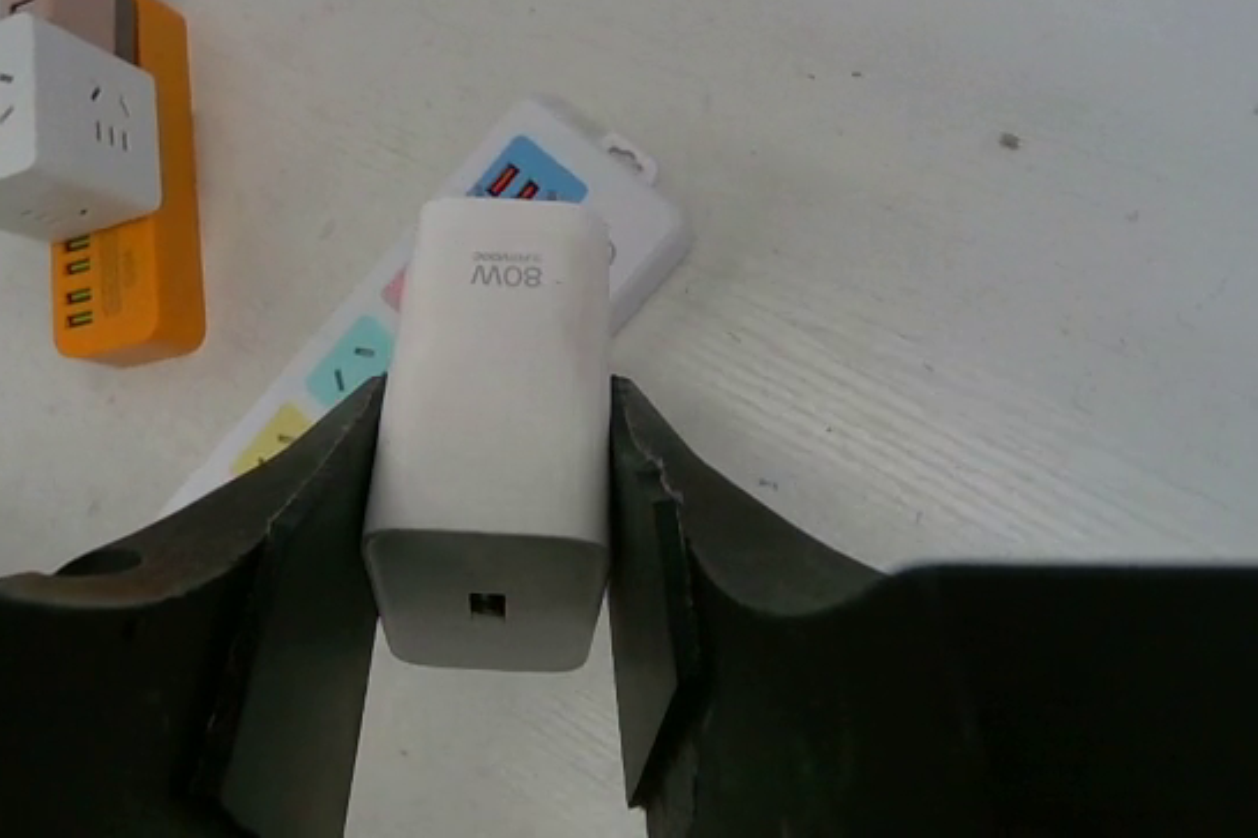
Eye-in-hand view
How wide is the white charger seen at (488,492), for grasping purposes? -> approx. 30 mm
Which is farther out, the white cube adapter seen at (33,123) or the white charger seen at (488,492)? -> the white cube adapter
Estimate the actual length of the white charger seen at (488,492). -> approx. 73 mm
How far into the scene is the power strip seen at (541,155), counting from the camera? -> approx. 328 mm
